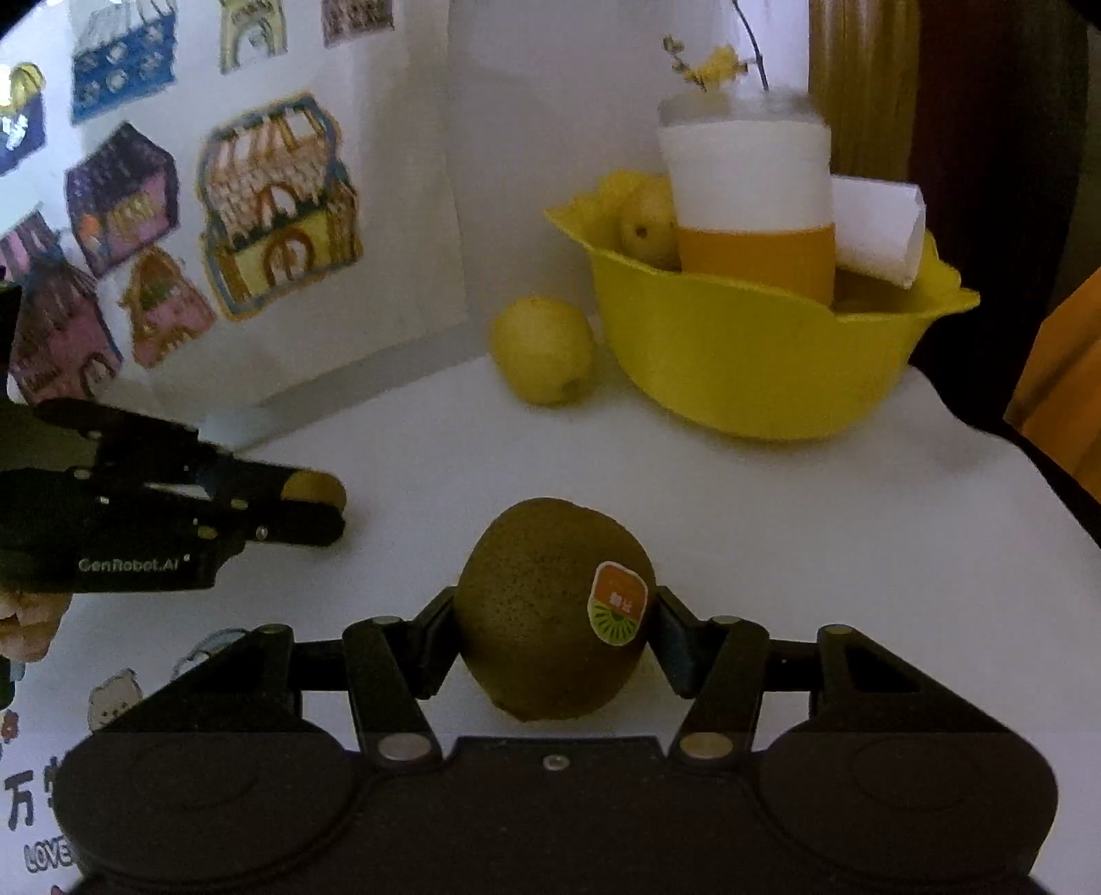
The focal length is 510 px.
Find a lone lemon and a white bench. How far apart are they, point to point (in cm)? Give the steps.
Lone lemon: pixel (543, 348), depth ≈ 24.8 cm
White bench: pixel (790, 538), depth ≈ 20.2 cm
Difference in the image plane ≈ 13.9 cm
Depth difference = 24.8 − 20.2 = 4.6 cm
Total distance = √(difference in the image plane² + depth difference²) = √(13.9² + 4.6²) = 14.6 cm
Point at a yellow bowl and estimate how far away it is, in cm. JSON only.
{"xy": [749, 359], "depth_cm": 18.9}
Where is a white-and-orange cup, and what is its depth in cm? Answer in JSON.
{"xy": [749, 213], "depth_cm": 18.5}
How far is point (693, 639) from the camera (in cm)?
10.0
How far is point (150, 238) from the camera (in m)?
0.165
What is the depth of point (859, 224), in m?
0.195
